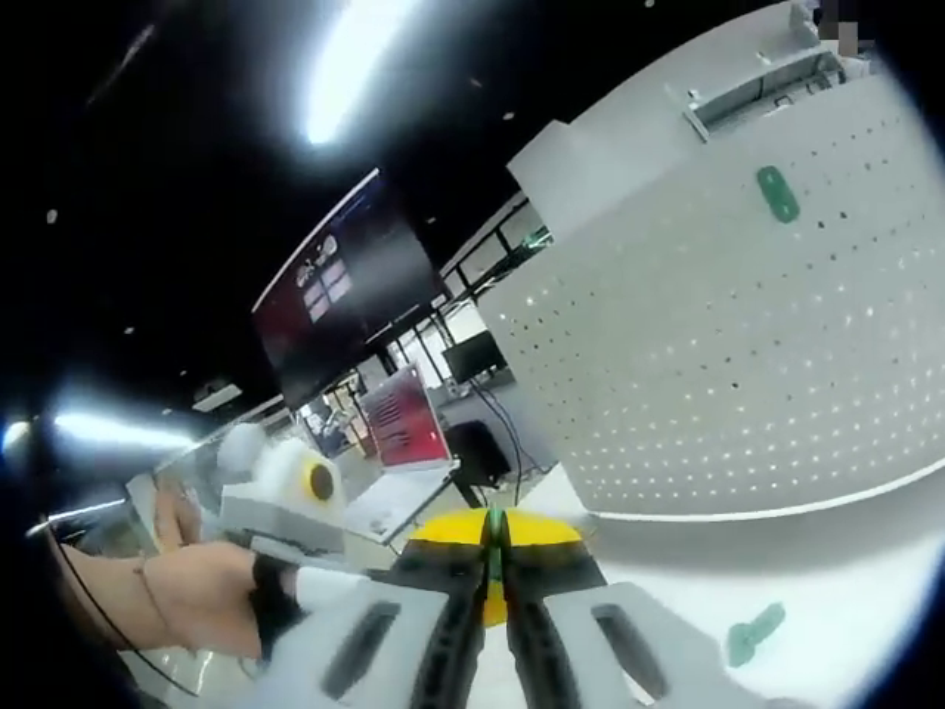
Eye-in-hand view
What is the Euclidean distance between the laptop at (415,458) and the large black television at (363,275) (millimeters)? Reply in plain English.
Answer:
452 millimetres
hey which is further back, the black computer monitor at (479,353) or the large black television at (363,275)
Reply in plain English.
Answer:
The black computer monitor is further away.
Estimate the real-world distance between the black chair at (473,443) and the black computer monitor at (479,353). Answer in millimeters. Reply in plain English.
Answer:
About 914 millimetres.
